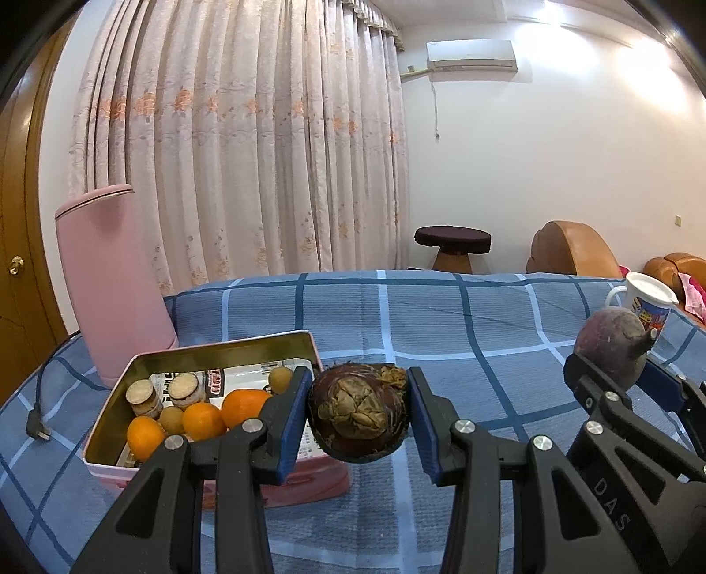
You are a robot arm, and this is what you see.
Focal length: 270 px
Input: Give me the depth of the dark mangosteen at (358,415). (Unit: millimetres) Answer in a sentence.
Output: From where the picture was taken, the dark mangosteen at (358,415) is about 90 millimetres away.
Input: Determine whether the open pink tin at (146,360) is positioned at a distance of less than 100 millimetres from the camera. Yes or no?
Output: no
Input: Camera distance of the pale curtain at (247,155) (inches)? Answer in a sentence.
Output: Relative to the camera, the pale curtain at (247,155) sits at a depth of 38.5 inches.
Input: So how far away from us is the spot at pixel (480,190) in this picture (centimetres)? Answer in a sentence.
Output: Looking through the camera, the spot at pixel (480,190) is about 210.5 centimetres away.
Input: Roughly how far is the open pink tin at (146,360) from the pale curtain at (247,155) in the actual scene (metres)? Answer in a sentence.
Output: Between the open pink tin at (146,360) and the pale curtain at (247,155), the distance is 1.062 metres.
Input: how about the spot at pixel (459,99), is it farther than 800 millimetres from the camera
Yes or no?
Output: yes
